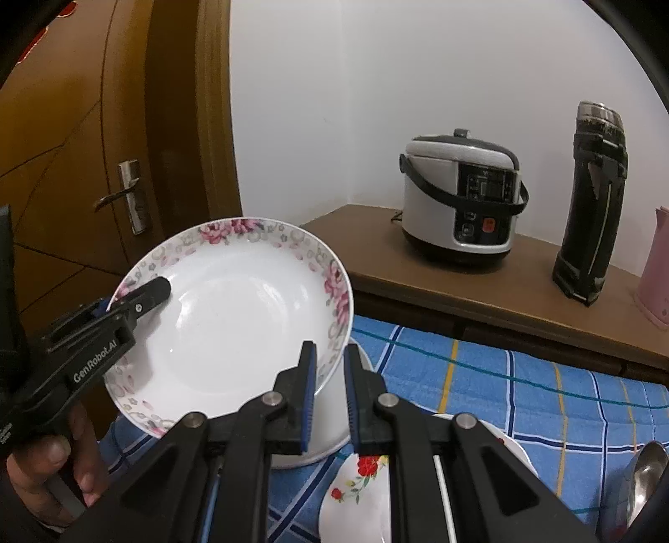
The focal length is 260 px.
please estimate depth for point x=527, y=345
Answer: Somewhere near 0.272 m.
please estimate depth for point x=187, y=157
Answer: Somewhere near 0.327 m.
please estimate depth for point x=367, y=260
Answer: Somewhere near 0.410 m.
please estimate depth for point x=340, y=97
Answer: Somewhere near 0.571 m.
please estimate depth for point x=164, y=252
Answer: Somewhere near 0.181 m.
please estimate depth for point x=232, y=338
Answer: Somewhere near 0.158 m.
